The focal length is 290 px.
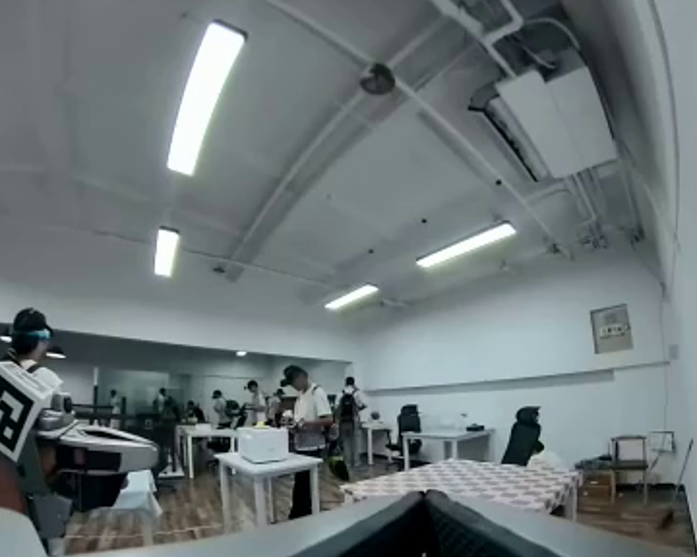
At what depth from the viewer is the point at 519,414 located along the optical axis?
2.051m

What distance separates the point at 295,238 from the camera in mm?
4248

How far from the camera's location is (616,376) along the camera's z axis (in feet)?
7.441

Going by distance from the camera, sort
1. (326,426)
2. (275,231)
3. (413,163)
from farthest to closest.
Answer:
(275,231)
(413,163)
(326,426)

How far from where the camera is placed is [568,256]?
9.875ft

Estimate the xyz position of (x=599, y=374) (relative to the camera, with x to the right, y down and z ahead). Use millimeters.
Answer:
(2854, 984, 2443)

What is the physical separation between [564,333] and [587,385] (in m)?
0.722

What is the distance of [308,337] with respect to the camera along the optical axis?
563.5 cm

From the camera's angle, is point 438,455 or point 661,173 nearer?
point 661,173

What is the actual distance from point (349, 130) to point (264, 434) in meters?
2.606

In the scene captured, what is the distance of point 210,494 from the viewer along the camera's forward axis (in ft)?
10.385

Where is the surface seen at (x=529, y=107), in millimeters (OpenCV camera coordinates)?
(974, -1076, 1471)

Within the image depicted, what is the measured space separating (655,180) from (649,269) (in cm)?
168.7

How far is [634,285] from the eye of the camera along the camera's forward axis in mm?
2385

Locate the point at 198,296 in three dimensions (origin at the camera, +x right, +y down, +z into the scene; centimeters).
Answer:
(-243.1, 21.4, 477.8)

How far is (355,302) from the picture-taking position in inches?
228.57

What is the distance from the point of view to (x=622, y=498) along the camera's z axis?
5.020 feet

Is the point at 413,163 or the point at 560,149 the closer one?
the point at 560,149

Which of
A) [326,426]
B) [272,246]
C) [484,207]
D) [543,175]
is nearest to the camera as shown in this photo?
[543,175]

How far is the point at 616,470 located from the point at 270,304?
562.7 centimetres

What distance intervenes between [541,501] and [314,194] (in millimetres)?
3378

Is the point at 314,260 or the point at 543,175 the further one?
the point at 314,260

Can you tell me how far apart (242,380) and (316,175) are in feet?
14.916
